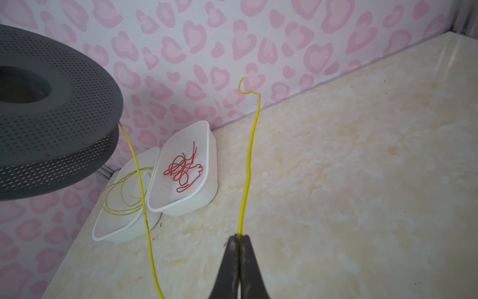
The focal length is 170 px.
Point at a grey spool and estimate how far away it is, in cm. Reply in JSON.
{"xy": [62, 99], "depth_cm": 19.7}
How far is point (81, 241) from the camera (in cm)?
51.4
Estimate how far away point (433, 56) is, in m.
0.354
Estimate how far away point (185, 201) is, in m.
0.337
